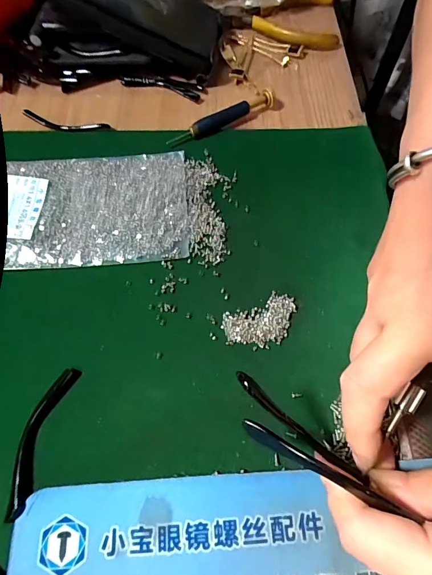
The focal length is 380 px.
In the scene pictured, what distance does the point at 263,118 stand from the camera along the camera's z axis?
30.7 centimetres

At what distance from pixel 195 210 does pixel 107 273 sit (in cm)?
7.2

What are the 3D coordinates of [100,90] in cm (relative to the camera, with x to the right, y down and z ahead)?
(-9.9, -16.8, 32.3)

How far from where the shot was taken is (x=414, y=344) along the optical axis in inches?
5.42

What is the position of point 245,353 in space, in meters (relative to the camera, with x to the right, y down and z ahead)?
(0.017, 0.038, 0.215)

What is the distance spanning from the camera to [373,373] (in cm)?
14.4

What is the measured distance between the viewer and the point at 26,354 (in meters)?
0.216

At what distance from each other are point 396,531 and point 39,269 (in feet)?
0.743

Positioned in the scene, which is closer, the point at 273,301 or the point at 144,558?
the point at 144,558

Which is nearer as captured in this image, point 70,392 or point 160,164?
point 70,392

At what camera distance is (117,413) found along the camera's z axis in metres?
0.203

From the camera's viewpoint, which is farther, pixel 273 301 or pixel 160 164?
pixel 160 164

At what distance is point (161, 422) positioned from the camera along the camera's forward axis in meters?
0.200

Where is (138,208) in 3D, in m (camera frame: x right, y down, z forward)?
(-0.052, -0.053, 0.255)

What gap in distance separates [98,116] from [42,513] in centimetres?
28.3

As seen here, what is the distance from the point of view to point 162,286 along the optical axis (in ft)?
0.772

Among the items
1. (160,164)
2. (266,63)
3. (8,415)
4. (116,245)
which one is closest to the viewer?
(8,415)

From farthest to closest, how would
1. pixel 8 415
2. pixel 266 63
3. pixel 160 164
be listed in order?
pixel 266 63, pixel 160 164, pixel 8 415

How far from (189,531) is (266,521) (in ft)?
0.117

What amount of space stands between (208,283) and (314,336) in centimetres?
7.1

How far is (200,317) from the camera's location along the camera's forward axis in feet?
0.740

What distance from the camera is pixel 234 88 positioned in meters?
0.324

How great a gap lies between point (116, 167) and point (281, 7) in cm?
24.6
